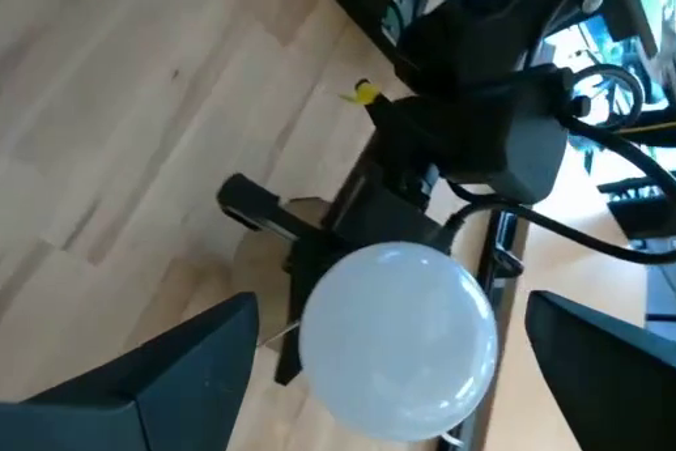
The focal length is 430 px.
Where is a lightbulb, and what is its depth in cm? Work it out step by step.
Pixel: (396, 343)
Edge pixels: (398, 242), (398, 441)
Span in the image = 441 - 242 = 199 px
Physical span ≈ 6.4 cm
Distance from the camera = focal length · physical span / span in the image = 430 · 6.4 / 199 = 13.8 cm
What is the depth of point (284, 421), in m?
0.403
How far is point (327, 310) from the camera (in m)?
0.139
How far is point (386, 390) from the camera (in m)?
0.131
